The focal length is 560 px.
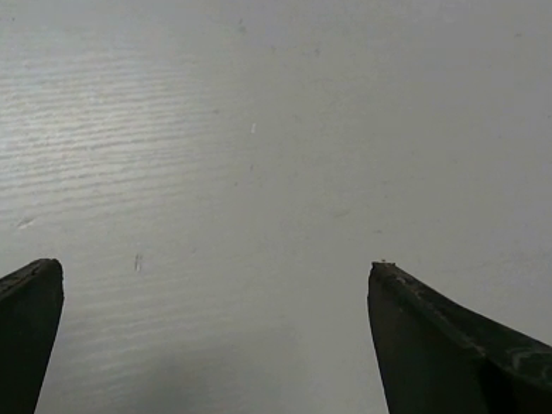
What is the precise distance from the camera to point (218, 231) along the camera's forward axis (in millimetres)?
253

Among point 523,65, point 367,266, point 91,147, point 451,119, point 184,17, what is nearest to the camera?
point 91,147

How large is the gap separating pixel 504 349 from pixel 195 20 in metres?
0.21

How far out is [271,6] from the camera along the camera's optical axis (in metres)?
0.28

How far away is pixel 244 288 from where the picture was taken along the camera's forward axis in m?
0.26

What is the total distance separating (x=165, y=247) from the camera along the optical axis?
0.24 m

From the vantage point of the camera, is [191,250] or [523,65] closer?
[191,250]

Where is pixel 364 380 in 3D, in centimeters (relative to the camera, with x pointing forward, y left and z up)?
(27.8, -4.4, -8.6)

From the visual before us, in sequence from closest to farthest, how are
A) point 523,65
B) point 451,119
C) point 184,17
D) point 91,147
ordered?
1. point 91,147
2. point 184,17
3. point 451,119
4. point 523,65

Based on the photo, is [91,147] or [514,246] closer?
[91,147]

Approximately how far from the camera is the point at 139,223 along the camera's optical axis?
0.779 ft

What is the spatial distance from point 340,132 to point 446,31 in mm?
95

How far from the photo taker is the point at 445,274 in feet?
1.00

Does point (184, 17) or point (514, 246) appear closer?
point (184, 17)

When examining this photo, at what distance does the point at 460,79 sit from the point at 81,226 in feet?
0.73

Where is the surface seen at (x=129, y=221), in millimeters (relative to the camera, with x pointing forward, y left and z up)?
(236, 64, -6)

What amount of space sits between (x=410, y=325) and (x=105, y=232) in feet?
0.50

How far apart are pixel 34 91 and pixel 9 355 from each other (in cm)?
14.6

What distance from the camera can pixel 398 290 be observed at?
0.12m

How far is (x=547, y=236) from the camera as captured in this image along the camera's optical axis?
1.113ft

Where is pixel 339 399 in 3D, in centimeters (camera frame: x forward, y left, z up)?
(27.1, -3.1, -9.3)

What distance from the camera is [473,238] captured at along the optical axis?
1.035ft
